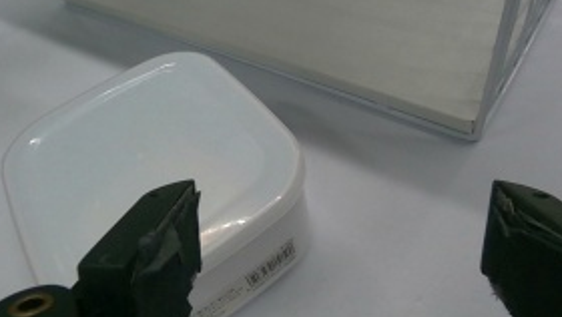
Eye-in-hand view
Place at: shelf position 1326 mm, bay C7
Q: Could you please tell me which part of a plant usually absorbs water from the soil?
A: The roots
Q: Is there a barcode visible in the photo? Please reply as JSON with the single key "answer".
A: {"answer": "yes"}
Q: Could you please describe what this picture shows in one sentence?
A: A glossy white container with rounded corners sits on a pale surface between two dark gripper fingers, with part of a clear-sided, beige-based object behind it.
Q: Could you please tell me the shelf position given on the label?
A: 1326 mm
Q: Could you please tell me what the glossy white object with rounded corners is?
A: It appears to be a lidded plastic container.
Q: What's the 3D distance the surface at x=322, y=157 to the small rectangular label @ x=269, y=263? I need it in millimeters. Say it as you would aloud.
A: Eighty-six millimetres
